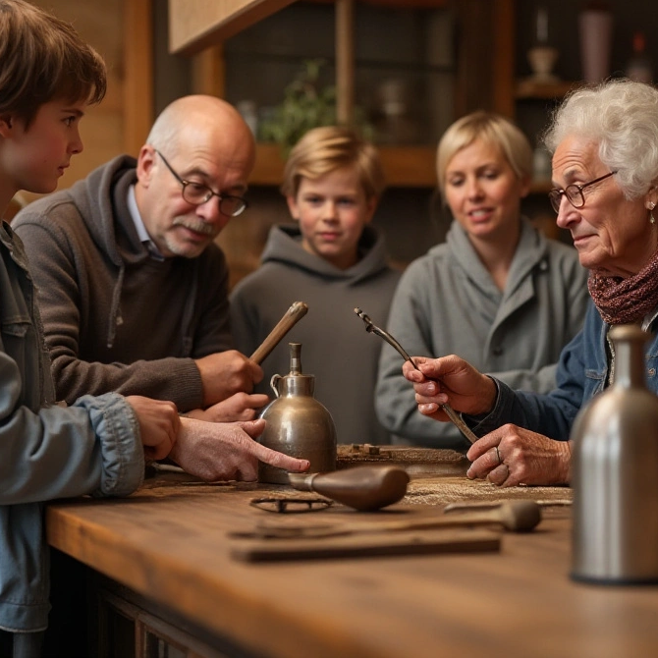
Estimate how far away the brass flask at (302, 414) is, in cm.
221.1
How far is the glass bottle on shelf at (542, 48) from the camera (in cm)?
600.8
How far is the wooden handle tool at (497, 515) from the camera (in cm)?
162.6
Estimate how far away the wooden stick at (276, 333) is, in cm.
256.6
